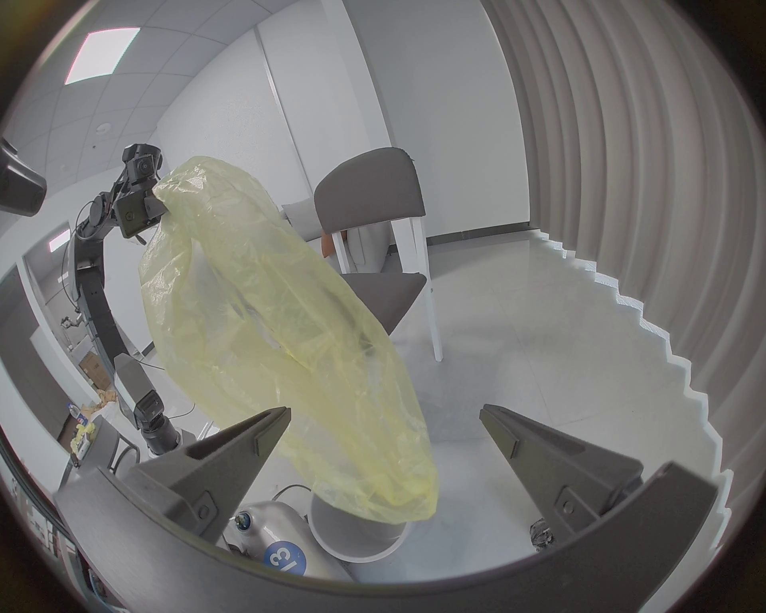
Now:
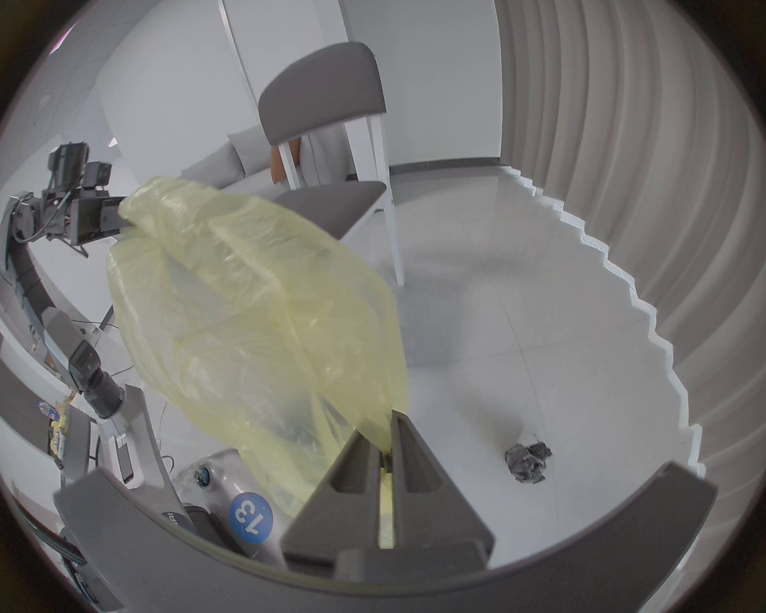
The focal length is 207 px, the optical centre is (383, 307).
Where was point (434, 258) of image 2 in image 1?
[471, 333]
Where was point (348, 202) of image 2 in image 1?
[393, 298]
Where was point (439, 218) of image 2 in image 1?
[475, 291]
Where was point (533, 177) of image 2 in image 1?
[562, 240]
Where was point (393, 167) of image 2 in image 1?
[430, 238]
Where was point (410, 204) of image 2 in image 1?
[447, 276]
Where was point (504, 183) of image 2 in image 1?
[535, 248]
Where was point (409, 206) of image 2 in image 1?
[446, 279]
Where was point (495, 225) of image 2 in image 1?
[529, 295]
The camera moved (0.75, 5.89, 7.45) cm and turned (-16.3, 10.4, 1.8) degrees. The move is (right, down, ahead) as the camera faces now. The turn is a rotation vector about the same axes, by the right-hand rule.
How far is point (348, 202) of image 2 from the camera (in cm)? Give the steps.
Match in image 1: (393, 298)
Lens distortion: too large to triangulate
Estimated depth ≈ 41.6 cm
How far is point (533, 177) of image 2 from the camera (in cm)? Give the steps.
Match in image 1: (562, 240)
Lens distortion: too large to triangulate
Estimated depth ≈ 116.3 cm
